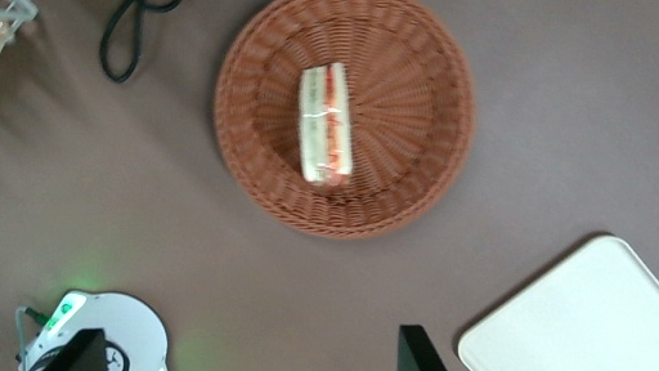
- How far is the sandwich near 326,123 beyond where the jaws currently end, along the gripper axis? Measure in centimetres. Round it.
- 39 cm more.
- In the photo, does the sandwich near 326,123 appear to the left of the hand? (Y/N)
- N
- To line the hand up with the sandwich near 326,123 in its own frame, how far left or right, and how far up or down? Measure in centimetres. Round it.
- Shift 2 cm right and 4 cm up.
